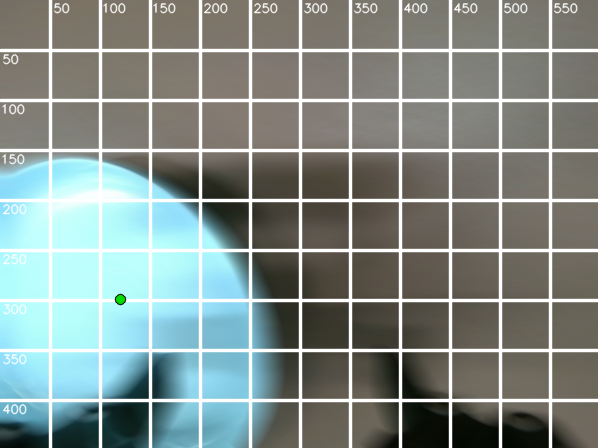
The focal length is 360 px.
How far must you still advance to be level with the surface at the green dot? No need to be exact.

4cm

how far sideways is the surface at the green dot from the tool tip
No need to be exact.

9cm left

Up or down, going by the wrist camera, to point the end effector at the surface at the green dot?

up

